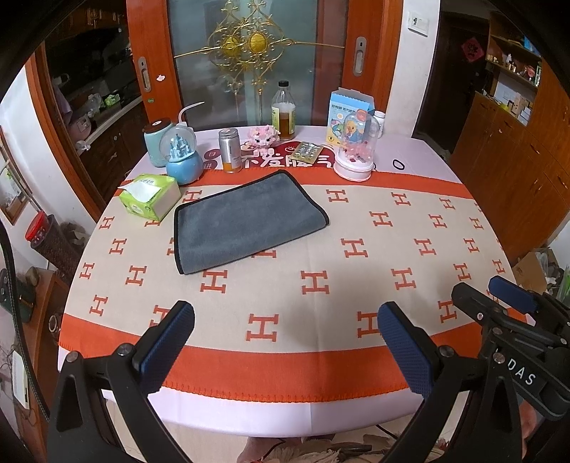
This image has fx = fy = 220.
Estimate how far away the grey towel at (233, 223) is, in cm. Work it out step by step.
Actual size ≈ 29.3 cm
Opposite edges: (173, 245), (310, 197)
Size in the image = √((310 - 173)² + (245 - 197)²) = 145 px
Depth = focal length × actual size / size in the image = 220 × 29.3 / 145 = 44.5 cm
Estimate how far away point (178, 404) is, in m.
0.232
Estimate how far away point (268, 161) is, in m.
0.579
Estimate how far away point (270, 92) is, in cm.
67.2
